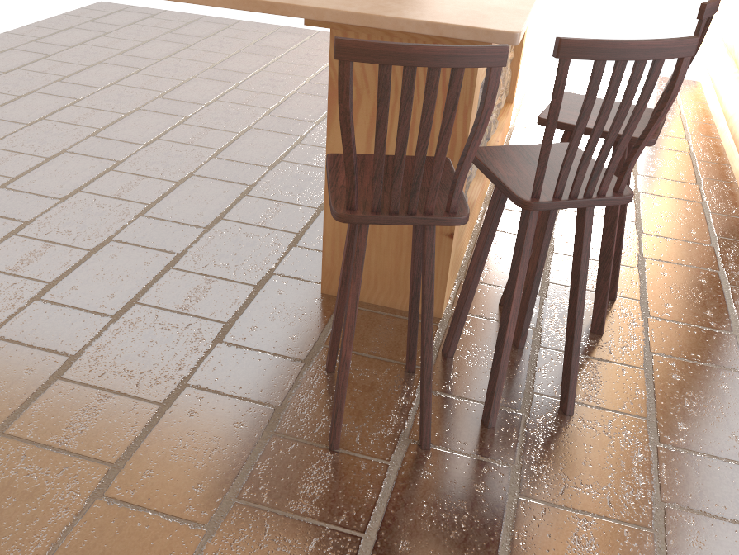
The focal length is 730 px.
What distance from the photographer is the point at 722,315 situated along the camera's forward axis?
10.6 feet

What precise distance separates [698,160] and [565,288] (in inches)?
82.6

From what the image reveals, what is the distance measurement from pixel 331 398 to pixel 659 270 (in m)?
1.86

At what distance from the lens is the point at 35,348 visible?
273 centimetres

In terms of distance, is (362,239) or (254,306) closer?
(362,239)

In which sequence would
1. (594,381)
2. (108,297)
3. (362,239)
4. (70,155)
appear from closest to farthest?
(362,239), (594,381), (108,297), (70,155)

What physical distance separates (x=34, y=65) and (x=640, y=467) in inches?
207

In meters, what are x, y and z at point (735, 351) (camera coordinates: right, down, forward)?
(1.50, 0.30, 3.02)

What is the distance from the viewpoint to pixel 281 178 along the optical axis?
4.16 metres

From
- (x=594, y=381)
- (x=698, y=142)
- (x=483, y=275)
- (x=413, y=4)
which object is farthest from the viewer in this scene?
(x=698, y=142)

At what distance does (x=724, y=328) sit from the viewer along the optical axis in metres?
3.16

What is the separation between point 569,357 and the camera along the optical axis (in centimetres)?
252

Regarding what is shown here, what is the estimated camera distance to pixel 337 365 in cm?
276

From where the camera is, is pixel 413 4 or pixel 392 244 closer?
pixel 413 4

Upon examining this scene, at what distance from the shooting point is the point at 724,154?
4945mm

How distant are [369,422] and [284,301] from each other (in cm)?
80

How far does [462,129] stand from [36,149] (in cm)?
282

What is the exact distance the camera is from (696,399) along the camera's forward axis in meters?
2.74

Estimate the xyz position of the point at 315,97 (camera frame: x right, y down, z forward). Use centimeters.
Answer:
(-40, -133, 543)

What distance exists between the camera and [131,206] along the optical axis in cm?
376

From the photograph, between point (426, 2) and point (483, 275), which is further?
point (483, 275)

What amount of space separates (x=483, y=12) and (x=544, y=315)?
4.46 ft

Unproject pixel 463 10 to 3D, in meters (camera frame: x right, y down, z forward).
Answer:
(0.30, -0.84, 2.32)
